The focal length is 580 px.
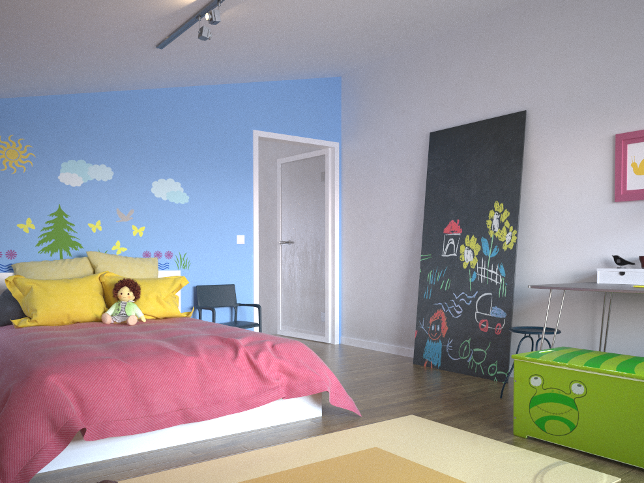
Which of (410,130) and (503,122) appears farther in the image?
(410,130)

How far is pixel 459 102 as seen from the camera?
4.89m

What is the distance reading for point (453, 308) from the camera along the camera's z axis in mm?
4649

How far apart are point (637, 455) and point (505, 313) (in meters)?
1.86

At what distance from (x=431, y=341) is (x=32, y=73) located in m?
3.53

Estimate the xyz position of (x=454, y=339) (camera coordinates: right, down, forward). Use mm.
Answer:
(1066, 786, 4606)

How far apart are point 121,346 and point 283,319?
3.84 meters

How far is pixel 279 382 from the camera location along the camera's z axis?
305 centimetres

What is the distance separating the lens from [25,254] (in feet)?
14.2

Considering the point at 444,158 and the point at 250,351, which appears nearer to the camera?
the point at 250,351

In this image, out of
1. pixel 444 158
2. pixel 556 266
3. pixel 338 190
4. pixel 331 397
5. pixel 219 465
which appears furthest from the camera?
pixel 338 190

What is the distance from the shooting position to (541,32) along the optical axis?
14.1 ft

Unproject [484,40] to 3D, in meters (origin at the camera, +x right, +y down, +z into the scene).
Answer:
(1.30, -1.60, 4.70)

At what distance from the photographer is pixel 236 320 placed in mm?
5267

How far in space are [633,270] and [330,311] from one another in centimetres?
321

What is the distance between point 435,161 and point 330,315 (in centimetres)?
204

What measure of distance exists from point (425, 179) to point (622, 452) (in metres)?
3.09

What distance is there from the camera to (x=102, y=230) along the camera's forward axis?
15.3ft

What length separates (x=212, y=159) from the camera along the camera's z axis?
5.27 metres

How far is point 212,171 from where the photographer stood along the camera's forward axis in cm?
527

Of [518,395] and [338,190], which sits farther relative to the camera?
[338,190]

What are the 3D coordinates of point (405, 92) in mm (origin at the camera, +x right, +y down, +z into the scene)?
(773, -1368, 5405)

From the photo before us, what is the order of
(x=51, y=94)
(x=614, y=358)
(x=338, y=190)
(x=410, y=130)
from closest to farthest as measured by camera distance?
(x=614, y=358), (x=51, y=94), (x=410, y=130), (x=338, y=190)
